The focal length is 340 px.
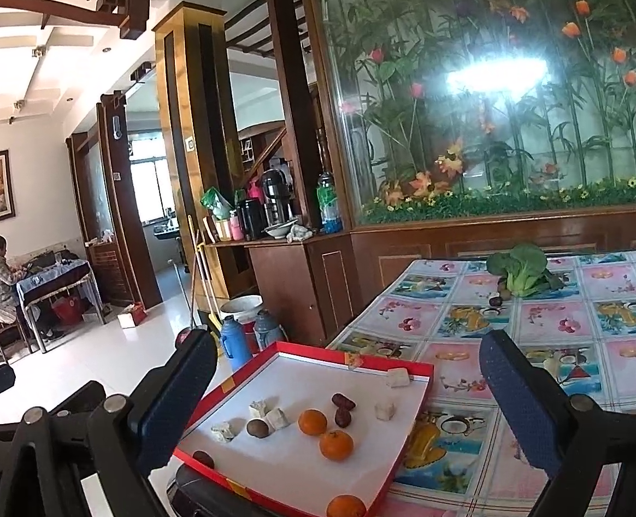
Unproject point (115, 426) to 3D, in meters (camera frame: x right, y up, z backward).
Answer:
(-0.051, -0.042, -0.065)

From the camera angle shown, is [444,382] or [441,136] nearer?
[444,382]

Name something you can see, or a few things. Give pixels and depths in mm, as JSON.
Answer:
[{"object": "brown round fruit", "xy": [256, 427], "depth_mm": 356}, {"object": "red box", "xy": [382, 480], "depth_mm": 273}, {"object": "leafy green vegetable", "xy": [517, 274], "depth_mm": 569}, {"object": "tabletop", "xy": [624, 332], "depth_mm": 347}]

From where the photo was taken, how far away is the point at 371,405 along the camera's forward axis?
15.50 inches

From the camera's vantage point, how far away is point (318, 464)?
30.9 centimetres

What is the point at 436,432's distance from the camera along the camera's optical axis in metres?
0.327

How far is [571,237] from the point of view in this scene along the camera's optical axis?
1.156 m

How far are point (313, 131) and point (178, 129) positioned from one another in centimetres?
105.4

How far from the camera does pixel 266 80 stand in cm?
479.5

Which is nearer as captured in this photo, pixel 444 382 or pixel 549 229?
pixel 444 382

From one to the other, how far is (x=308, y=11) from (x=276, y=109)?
172.20 inches

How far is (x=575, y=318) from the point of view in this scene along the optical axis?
440 millimetres

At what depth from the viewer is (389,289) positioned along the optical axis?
75.5cm

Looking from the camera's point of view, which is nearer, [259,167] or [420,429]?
[420,429]

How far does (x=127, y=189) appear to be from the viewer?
3.323 m

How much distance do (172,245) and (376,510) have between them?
17.166 ft

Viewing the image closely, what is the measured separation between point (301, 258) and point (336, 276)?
21.0cm

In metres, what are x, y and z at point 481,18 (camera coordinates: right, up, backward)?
(0.733, 1.104, -1.121)
